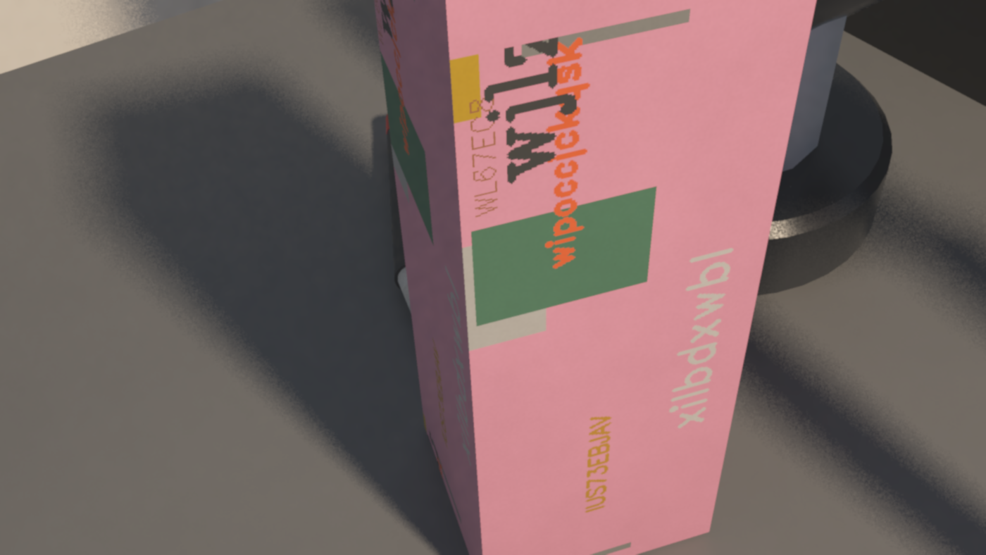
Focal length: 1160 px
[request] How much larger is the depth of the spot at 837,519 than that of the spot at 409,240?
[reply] About 0.047 meters
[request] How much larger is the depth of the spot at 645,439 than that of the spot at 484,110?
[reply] About 0.091 meters
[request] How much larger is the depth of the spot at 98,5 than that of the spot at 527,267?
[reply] About 0.666 meters
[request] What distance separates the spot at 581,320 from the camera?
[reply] About 0.252 meters
